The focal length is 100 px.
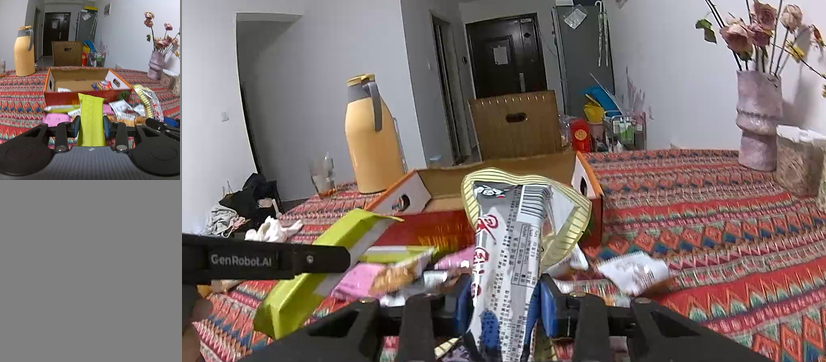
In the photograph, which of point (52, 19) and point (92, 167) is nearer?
point (92, 167)

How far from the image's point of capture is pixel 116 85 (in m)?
0.491

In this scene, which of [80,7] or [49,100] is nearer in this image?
[49,100]

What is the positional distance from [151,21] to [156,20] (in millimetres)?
417

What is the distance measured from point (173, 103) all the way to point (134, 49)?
999 millimetres

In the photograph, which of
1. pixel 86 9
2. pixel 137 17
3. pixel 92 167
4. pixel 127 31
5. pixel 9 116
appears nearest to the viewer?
pixel 92 167

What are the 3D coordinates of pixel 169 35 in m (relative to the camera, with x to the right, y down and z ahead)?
(0.702, -0.497, 0.618)

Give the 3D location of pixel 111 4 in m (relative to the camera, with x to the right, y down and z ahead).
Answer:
(0.453, -1.840, 1.623)

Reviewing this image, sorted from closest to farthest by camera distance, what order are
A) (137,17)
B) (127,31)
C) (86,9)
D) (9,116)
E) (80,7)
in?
(9,116) < (137,17) < (127,31) < (86,9) < (80,7)

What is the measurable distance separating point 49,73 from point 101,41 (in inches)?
88.76

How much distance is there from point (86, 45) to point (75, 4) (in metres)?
2.702

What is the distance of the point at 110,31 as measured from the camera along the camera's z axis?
184.5cm

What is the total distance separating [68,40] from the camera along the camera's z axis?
4.350 m

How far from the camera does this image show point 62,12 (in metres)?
3.541

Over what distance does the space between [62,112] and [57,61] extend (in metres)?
1.005

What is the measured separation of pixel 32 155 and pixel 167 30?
2.684 ft

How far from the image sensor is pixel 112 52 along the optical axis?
185.4 cm

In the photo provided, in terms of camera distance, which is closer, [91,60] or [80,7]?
[91,60]

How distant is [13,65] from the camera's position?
2.249m

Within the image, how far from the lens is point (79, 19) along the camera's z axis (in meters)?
2.518

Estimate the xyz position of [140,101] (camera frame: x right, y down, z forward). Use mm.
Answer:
(231, 54, 436)

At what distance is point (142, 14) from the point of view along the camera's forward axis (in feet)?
3.029

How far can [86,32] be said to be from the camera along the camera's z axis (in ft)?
9.089
